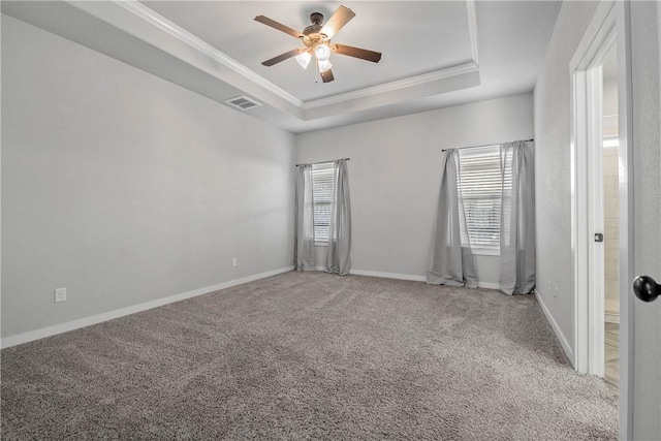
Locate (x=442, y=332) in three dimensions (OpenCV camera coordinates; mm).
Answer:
(975, 970, 2568)

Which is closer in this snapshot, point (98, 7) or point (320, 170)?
point (98, 7)

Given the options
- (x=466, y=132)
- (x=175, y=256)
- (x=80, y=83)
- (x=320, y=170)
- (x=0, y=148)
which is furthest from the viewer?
(x=320, y=170)

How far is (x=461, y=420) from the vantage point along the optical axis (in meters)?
1.44

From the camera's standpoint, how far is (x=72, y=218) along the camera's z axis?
271 centimetres

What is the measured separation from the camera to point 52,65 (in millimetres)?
2576

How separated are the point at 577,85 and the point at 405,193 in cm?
285

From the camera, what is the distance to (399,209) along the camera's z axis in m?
4.73

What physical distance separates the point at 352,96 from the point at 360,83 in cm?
34

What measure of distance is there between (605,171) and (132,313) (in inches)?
206

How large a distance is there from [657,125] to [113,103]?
3891 mm

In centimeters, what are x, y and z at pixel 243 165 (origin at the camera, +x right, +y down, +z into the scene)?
(-135, -85, 456)

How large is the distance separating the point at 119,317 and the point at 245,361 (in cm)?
180

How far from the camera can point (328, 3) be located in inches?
102

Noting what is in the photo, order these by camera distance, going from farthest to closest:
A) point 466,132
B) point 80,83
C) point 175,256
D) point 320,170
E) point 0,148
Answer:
point 320,170, point 466,132, point 175,256, point 80,83, point 0,148

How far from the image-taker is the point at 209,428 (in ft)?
4.61

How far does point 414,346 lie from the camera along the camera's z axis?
2.29m

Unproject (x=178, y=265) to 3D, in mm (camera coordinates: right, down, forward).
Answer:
(-1863, 556, 3611)

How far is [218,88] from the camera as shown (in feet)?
12.0

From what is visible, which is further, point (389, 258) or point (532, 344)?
point (389, 258)

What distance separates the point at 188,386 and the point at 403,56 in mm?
3751

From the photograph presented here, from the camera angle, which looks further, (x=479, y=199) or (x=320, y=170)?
(x=320, y=170)

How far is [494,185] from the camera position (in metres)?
4.11
